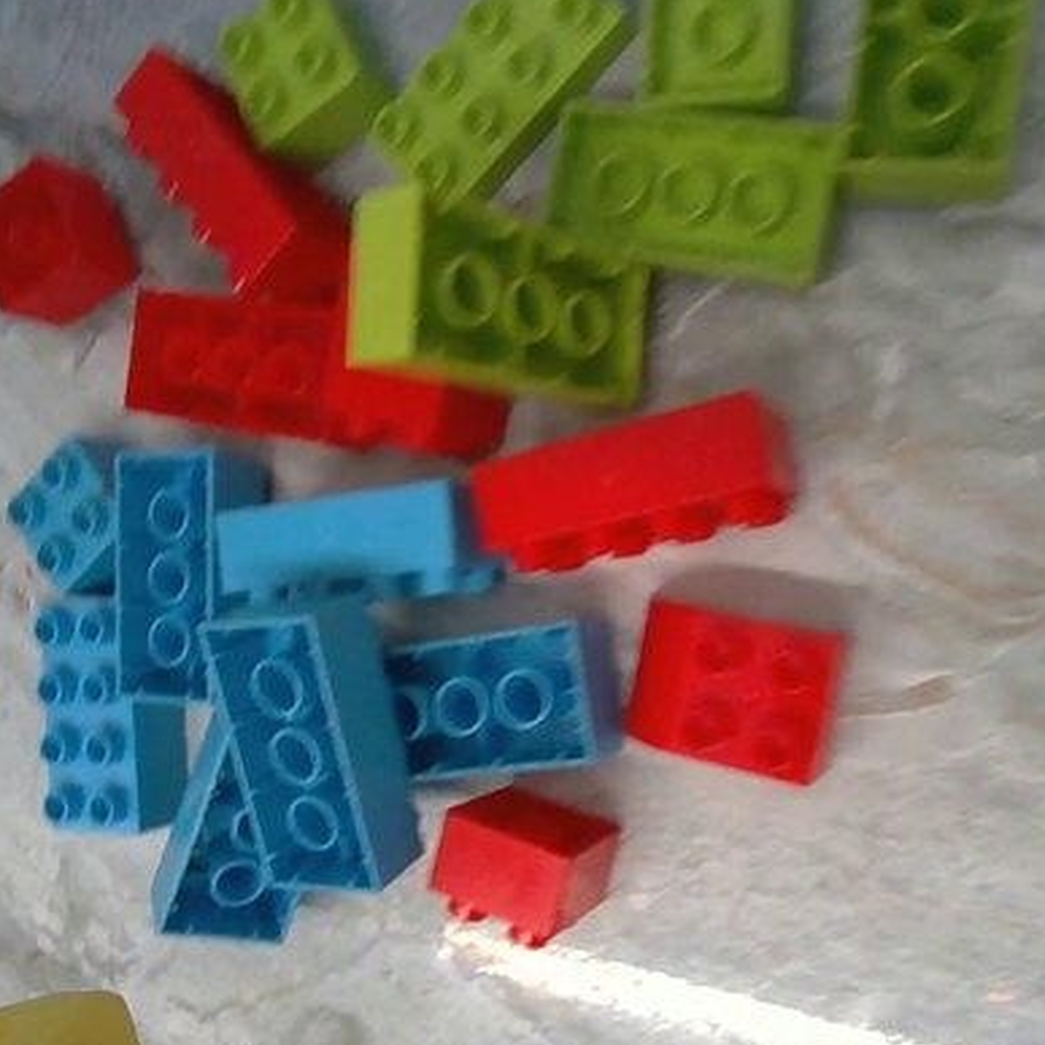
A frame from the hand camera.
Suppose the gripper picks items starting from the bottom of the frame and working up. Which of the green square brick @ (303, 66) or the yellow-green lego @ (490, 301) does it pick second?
The green square brick.
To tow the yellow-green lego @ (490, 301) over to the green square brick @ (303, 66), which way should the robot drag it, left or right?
Left.
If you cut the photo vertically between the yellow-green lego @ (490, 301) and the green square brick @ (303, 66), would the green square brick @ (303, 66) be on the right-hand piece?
No.
